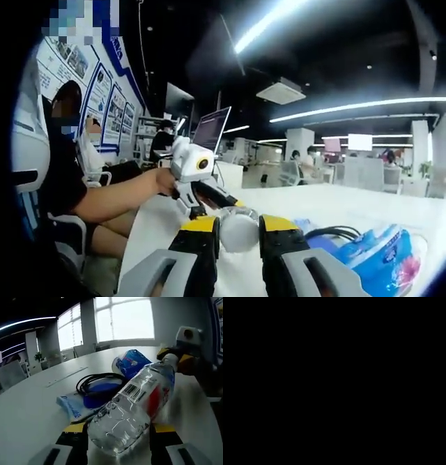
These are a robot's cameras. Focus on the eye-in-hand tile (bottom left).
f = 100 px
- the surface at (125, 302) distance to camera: 1.996 metres.
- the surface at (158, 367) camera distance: 0.119 metres.
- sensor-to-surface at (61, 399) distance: 0.207 metres.
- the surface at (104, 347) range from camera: 2.598 metres.
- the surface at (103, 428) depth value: 0.092 metres.
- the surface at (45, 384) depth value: 0.409 metres.
